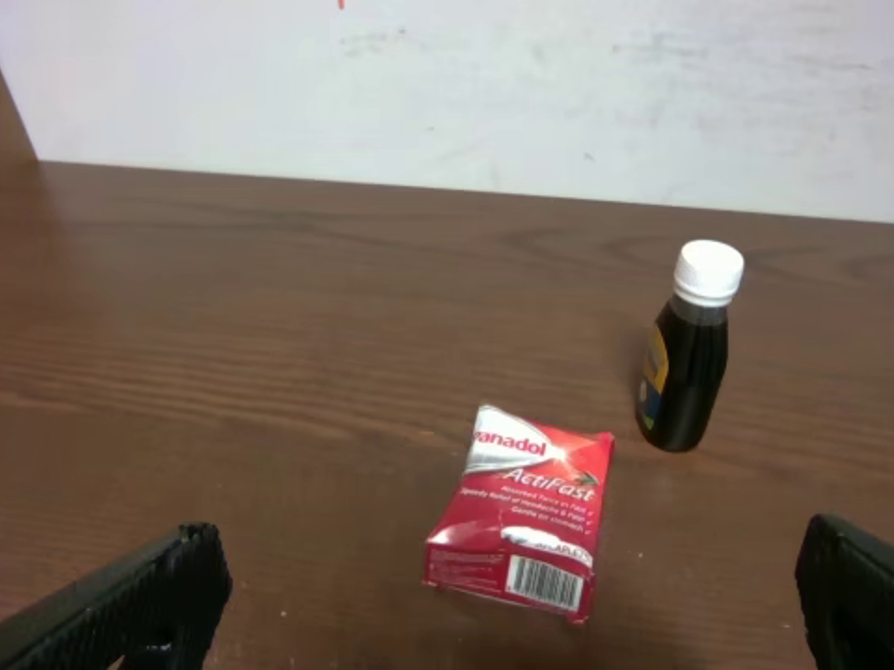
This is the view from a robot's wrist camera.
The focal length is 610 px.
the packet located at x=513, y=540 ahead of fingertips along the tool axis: 4 inches
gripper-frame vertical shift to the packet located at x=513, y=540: 4 inches down
